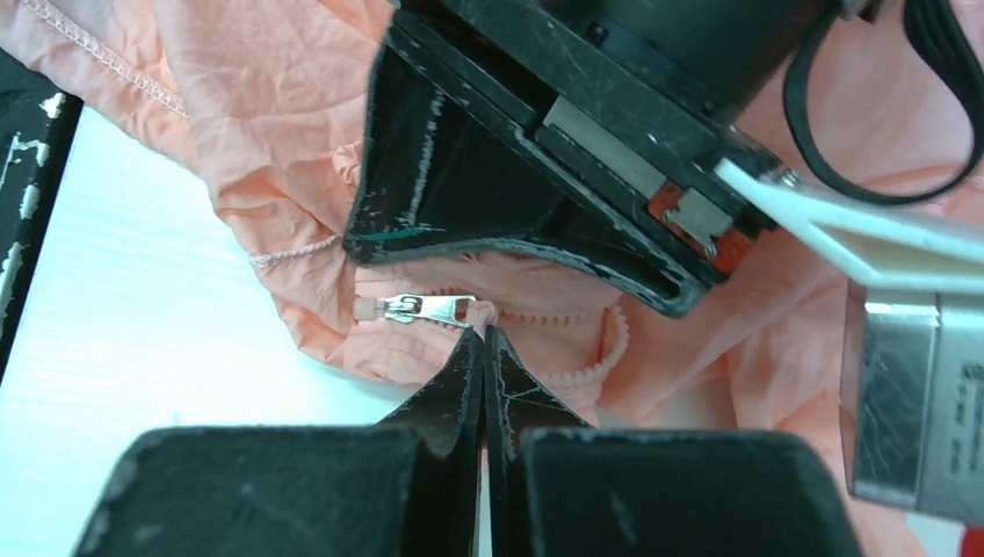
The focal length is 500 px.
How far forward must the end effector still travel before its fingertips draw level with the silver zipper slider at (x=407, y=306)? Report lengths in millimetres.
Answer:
17 millimeters.
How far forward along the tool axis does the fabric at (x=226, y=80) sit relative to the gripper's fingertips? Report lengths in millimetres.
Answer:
71 millimeters.
